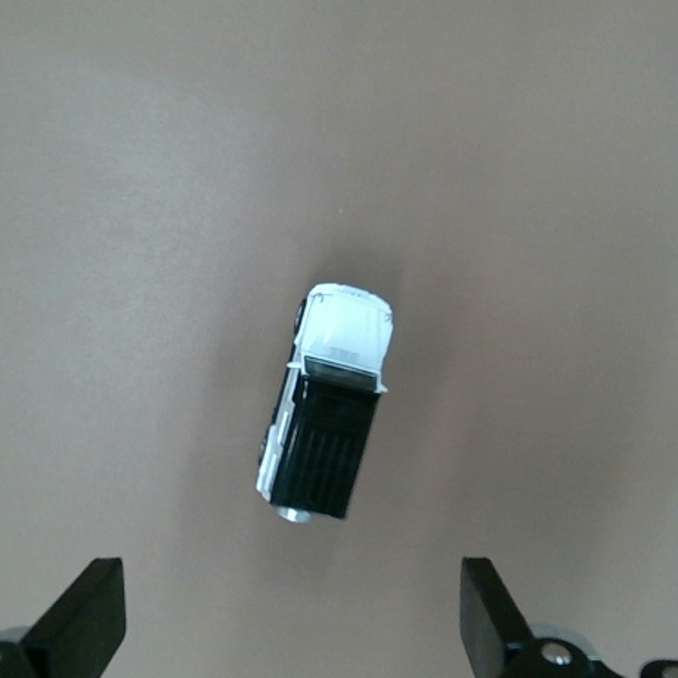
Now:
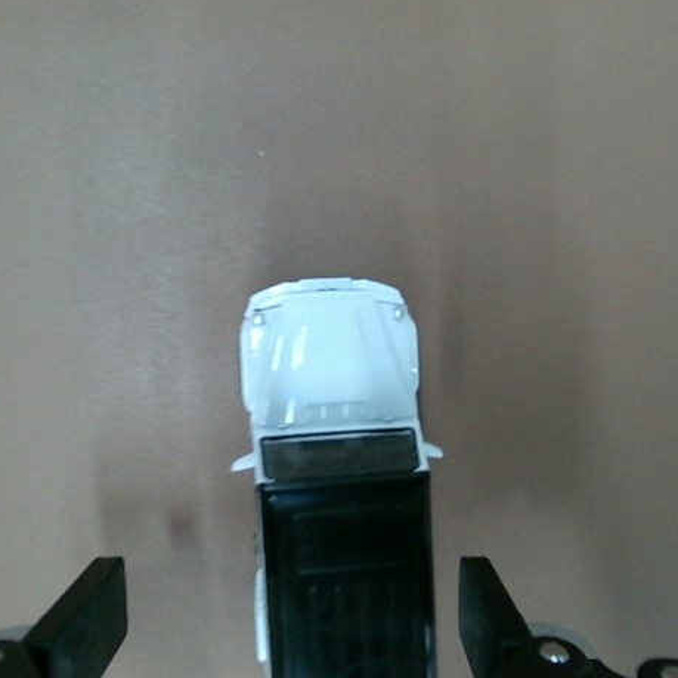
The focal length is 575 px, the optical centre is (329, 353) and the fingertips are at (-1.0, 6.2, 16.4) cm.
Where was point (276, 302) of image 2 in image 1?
[330, 292]
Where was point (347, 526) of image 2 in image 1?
[338, 404]
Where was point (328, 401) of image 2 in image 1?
[341, 349]
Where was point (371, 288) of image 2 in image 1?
[377, 302]
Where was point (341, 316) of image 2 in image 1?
[359, 311]
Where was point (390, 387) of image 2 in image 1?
[372, 352]
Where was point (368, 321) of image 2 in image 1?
[371, 317]
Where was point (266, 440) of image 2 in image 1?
[307, 357]
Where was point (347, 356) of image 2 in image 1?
[356, 331]
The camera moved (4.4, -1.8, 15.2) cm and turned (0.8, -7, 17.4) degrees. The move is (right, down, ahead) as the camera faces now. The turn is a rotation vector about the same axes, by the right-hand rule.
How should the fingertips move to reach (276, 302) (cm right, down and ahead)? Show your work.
Match in image 1: (330, 292)
Lens distortion: small
Corrected for the turn = (330, 292) rotated by (-0.8, 7, -17.4) degrees = (382, 292)
Disparity in x = 382 - 276 = 106 px
Pixels from centre = 382 - 329 = 53 px
Depth = (focal length * move right - pixels from centre * move ahead) / disparity = (575 * 4.4 - 53 * 15.2) / 106 = (2530 - 805.6) / 106 = 1724.4 / 106 = 16.3 cm
Right of the camera = (x - centre x) * depth / focal length = (276 - 329) * 16.3 / 575 = -1.5 cm
Down from the camera = (y - centre y) * depth / focal length = (302 - 353) * 16.3 / 575 = -1.4 cm
Offset = (right, down, depth) - fingertips = (-1.5, -1.4, 16.3) - (-1.0, 6.2, 16.4) = (-0.5, -7.6, -0.1) cm
Between the fingers? no
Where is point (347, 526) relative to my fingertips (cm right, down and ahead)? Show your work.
Match in image 1: (338, 404)
Lens distortion: small
Corrected for the turn = (338, 404) rotated by (-0.8, 7, -17.4) degrees = (424, 397)
Disparity in y = 397 - 526 = -129 px
Pixels from centre = 397 - 353 = 44 px
Depth = (focal length * move down - pixels from centre * move ahead) / disparity = (575 * (-1.8) - 44 * 15.2) / (-129) = (-1035 - 668.8) / (-129) = -1703.8 / (-129) = 13.2 cm
Right of the camera = (x - centre x) * depth / focal length = (347 - 329) * 13.2 / 575 = 0.4 cm
Down from the camera = (y - centre y) * depth / focal length = (526 - 353) * 13.2 / 575 = 4.0 cm
Offset = (right, down, depth) - fingertips = (0.4, 4.0, 13.2) - (-1.0, 6.2, 16.4) = (1.4, -2.2, -3.2) cm
Between the fingers? no
